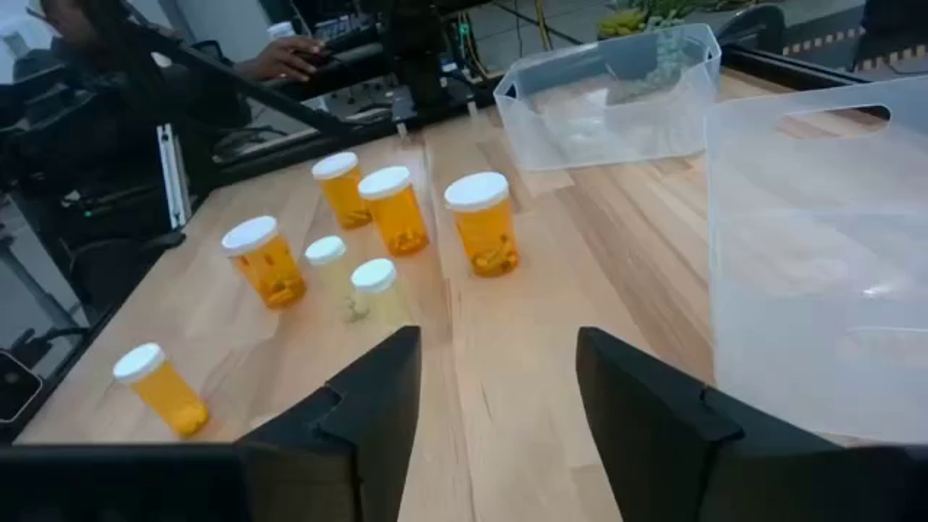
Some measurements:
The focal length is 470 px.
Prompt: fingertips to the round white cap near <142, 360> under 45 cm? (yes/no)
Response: yes

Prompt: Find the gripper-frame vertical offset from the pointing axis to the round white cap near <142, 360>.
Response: 9.4 cm down

